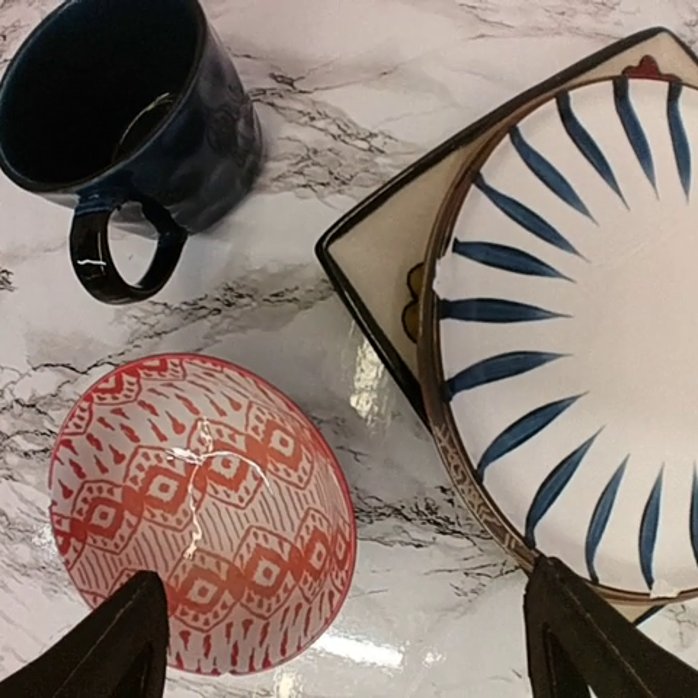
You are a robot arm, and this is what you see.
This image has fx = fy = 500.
Move the red bowl at x=243, y=530, not the camera: which way, horizontally, gets it centred in the image?
A) right
B) left
A) right
I'm trying to figure out the layout here. Is the mug at x=124, y=122 on the left or the right of the striped plate at x=621, y=311 in the photo?
A) left
B) right
A) left
Select down or up: on screen, which way is the red bowl at x=243, y=530 from the striped plate at x=621, y=311?
A) up
B) down
B) down
Should the gripper move up or down in the image if it needs to get closer to the mug at x=124, y=122?
A) down
B) up
B) up
